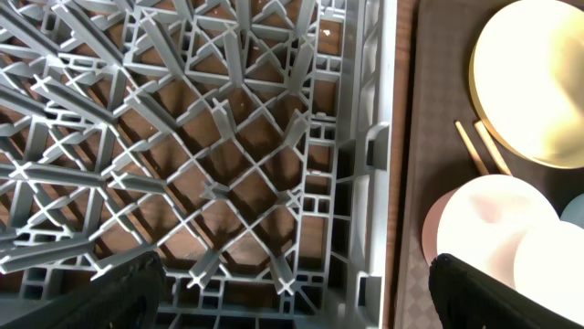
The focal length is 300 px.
Operator: Tell me the sideways distance I'd have to cover to line up with the yellow plate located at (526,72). A rough figure will do.
Robot: Right 253mm.
Operator: Find the depth of the yellow plate. A rough figure will do.
Robot: Approx. 321mm.
